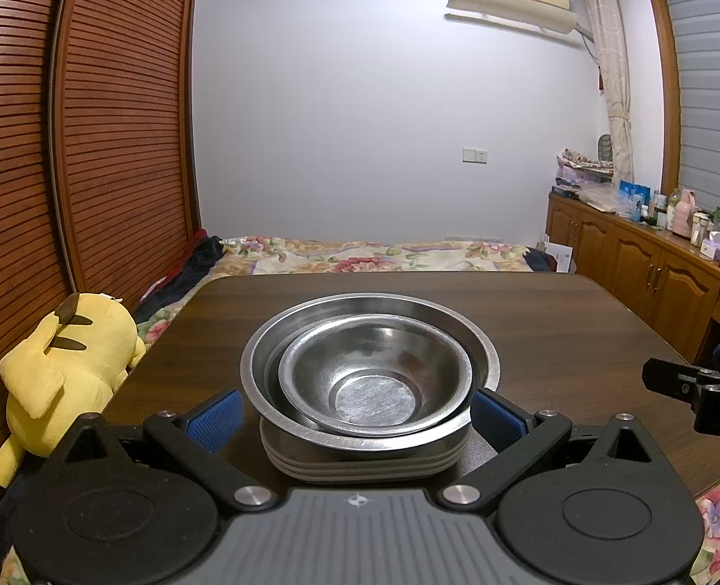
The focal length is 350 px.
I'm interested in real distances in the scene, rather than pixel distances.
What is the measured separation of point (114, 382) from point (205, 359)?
1.385 ft

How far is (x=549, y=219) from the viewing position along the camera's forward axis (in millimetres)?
2144

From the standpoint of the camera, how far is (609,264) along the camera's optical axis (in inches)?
59.45

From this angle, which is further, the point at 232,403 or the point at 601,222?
the point at 601,222

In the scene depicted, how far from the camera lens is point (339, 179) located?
214.1cm

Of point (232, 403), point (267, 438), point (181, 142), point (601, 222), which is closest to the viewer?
point (232, 403)

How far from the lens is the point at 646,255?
1.20 m

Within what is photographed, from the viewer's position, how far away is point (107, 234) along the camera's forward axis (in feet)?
2.56

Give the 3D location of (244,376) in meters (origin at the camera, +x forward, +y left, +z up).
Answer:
(0.213, 0.074, -0.053)

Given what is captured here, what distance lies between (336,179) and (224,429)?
2.16 meters

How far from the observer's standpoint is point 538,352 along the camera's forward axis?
350 mm

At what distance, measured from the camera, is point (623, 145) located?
5.148ft

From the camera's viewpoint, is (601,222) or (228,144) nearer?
(601,222)

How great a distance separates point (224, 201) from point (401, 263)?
4.668 feet

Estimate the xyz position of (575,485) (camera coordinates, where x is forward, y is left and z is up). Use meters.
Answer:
(0.053, -0.043, -0.038)

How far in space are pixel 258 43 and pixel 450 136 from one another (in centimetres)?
137.6

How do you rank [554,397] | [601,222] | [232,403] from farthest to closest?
[601,222], [554,397], [232,403]

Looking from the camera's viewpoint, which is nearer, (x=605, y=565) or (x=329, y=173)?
(x=605, y=565)

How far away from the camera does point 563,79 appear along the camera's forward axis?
5.910 ft

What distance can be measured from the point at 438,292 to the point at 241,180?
78.87 inches

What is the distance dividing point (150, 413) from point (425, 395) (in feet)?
0.78

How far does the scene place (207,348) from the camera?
1.191 ft

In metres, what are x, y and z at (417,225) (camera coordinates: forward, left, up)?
(2.247, -0.368, 0.432)
